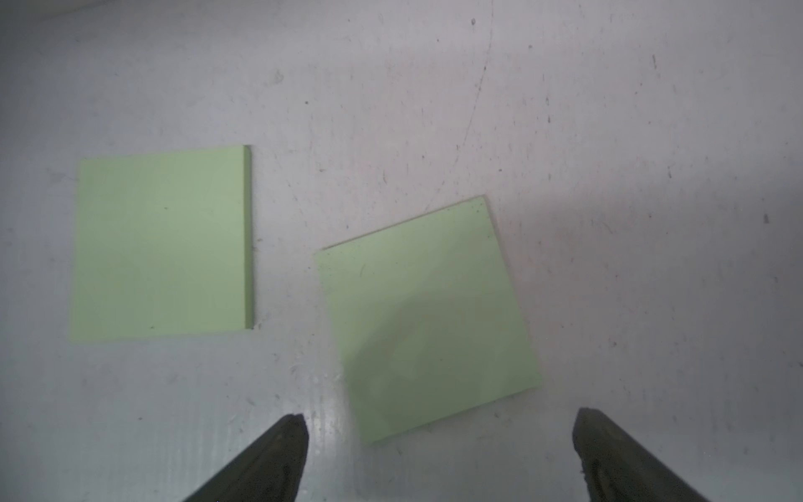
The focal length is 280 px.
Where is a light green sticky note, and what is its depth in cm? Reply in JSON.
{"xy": [163, 215], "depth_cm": 12.5}
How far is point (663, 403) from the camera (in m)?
0.115
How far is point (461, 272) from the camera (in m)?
0.121
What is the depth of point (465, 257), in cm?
12.2
